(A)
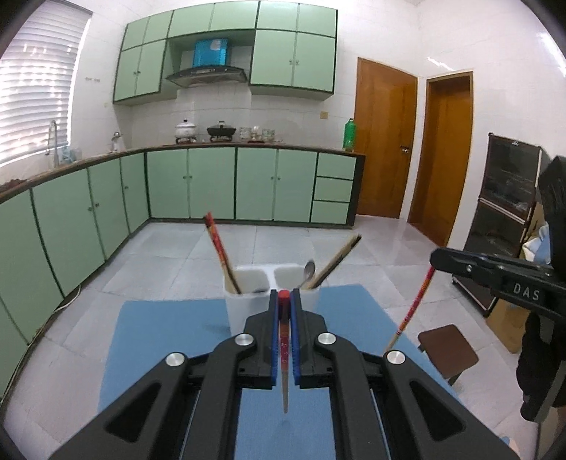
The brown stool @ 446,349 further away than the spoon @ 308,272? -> Yes
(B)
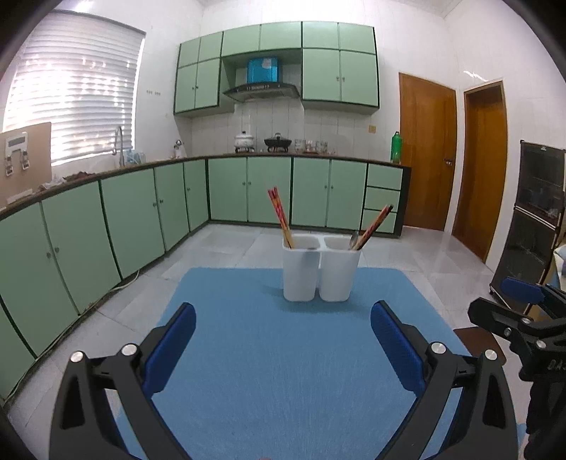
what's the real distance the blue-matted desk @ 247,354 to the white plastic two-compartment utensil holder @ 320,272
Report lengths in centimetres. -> About 20.6 cm
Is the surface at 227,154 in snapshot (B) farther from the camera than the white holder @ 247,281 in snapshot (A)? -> Yes
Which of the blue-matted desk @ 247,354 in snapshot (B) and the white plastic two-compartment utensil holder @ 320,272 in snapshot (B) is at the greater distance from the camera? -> The white plastic two-compartment utensil holder
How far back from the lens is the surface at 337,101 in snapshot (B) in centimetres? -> About 178.0 cm
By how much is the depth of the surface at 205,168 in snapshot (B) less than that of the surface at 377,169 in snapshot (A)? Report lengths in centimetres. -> 39.5 cm
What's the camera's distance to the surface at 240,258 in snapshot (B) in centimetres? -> About 168.2 cm
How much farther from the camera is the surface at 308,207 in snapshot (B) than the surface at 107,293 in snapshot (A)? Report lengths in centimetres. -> 112.8 cm
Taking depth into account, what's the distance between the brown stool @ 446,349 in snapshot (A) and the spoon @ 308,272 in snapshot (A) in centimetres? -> About 75.7 cm
